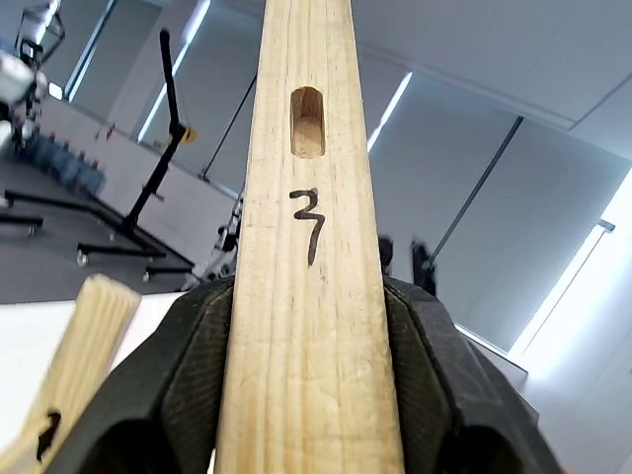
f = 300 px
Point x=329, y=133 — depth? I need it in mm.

Around 96 mm.

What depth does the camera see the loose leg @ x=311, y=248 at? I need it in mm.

Around 79 mm.

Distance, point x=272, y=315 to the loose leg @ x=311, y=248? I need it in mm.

Around 20 mm.

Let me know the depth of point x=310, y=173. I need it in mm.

Around 88 mm.

